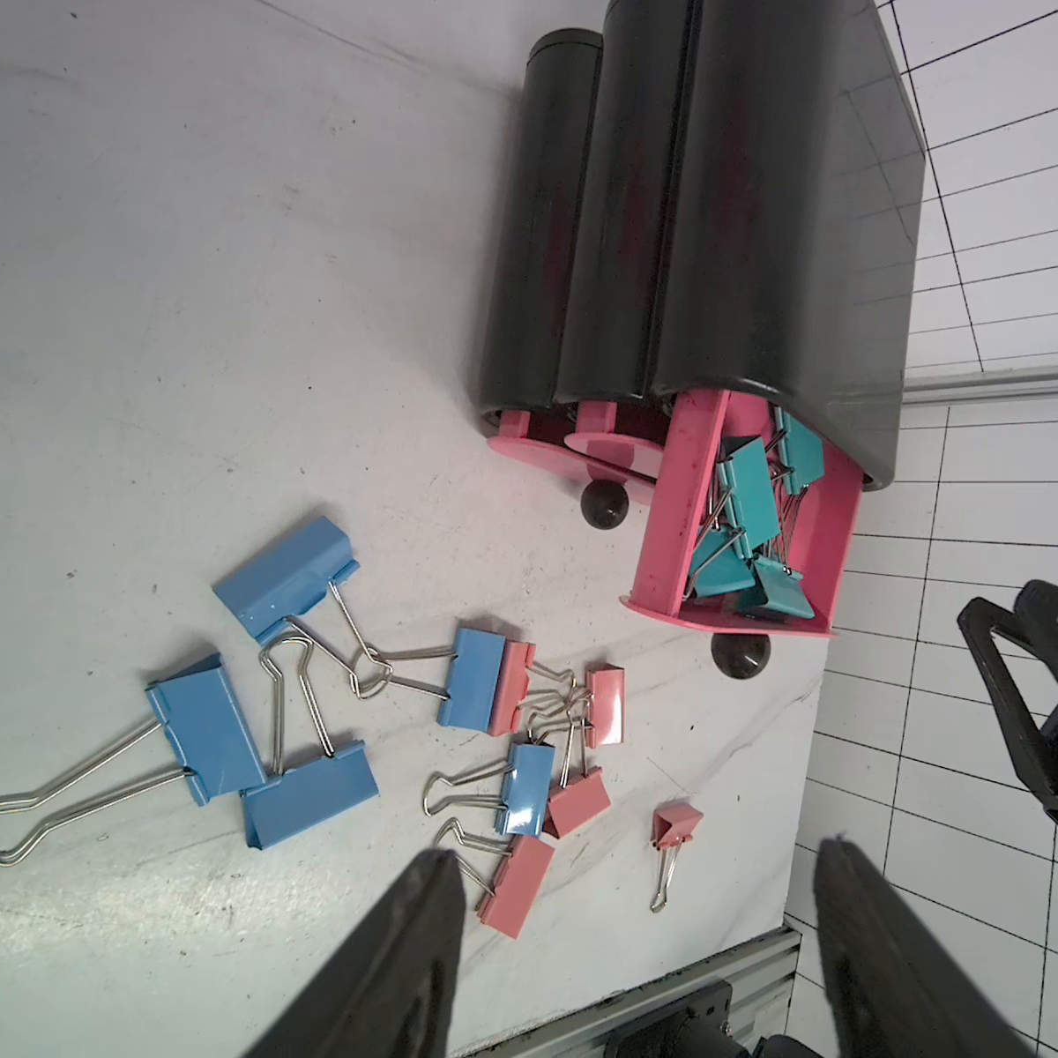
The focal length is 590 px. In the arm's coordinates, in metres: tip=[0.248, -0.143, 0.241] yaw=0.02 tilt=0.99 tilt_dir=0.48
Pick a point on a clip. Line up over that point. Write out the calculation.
Clip: at (196, 707)
Where the gripper would land: (152, 642)
Gap right in the picture: about 0.010 m
Gap up in the picture: about -0.024 m
Picture right, in the arm's axes = (cos(yaw), sin(yaw)) = (cos(0.02), sin(0.02)) = (1.000, 0.020)
Picture up, in the arm's axes = (-sin(yaw), cos(yaw)) = (-0.020, 1.000)
Move = gap right * picture right + gap up * picture up = 0.010 * (1.000, 0.020) + (-0.024) * (-0.020, 1.000) = (0.010, -0.024) m
Goal = tip + move = (0.248, -0.143) + (0.010, -0.024) = (0.258, -0.167) m
Length of the move = sqrt(0.010^2 + (-0.024)^2) = 0.026 m
Lined up to begin with (within 0.02 m)? 0.026 >= 0.02, so no
